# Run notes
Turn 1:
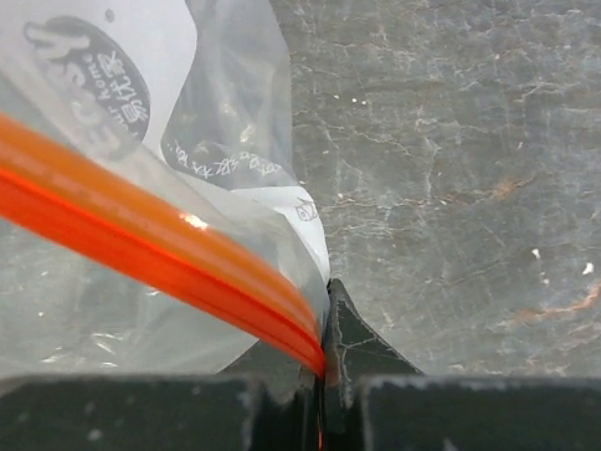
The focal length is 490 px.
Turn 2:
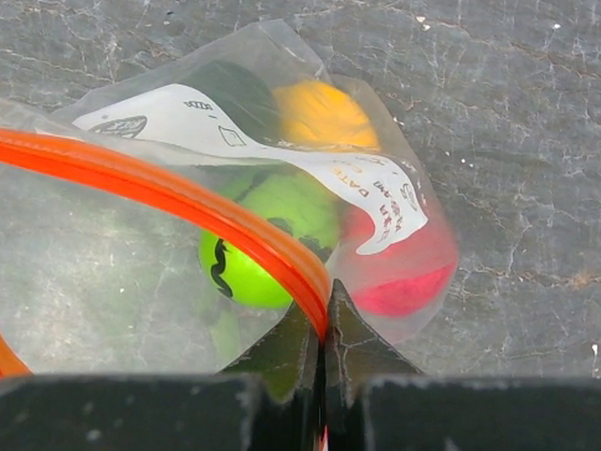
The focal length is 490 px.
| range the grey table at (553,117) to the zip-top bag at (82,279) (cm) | 37 |
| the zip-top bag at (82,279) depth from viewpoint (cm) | 34 |
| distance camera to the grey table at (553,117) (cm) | 37 |
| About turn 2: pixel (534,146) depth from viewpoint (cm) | 37 |
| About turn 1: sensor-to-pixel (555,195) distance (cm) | 37 |
